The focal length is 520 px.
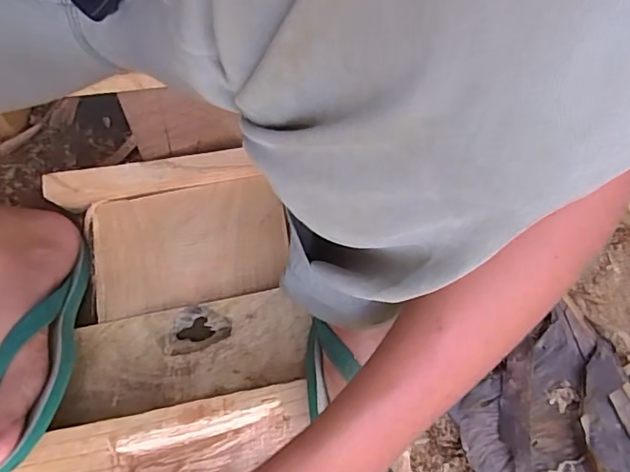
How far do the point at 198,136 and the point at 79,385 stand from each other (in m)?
0.269

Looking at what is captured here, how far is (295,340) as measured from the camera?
0.497 metres

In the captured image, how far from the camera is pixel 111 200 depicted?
55.5cm

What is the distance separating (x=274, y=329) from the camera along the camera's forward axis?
0.503 meters

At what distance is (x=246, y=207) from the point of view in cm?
56.0

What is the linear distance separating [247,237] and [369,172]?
1.366 ft

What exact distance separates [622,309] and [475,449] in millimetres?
224

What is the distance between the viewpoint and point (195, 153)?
555mm

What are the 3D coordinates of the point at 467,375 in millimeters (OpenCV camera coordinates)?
(87, 79, 290)

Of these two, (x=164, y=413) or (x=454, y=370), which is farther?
(x=164, y=413)

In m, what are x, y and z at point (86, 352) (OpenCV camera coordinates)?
(-0.212, 0.109, 0.514)

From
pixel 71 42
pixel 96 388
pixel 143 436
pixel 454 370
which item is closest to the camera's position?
pixel 454 370

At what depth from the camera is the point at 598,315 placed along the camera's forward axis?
501 millimetres

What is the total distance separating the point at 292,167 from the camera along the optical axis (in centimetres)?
17.0

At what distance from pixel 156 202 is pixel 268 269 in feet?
0.454

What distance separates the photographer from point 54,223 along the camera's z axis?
542 mm

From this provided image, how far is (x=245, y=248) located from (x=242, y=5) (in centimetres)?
44.2

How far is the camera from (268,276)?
0.536 meters

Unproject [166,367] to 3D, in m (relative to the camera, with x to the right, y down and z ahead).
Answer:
(-0.136, 0.122, 0.503)

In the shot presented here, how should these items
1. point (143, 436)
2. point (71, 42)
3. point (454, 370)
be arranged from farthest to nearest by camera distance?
point (143, 436), point (71, 42), point (454, 370)

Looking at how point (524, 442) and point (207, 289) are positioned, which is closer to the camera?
point (524, 442)

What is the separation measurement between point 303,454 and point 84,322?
0.327 meters

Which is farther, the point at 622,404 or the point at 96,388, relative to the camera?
the point at 96,388
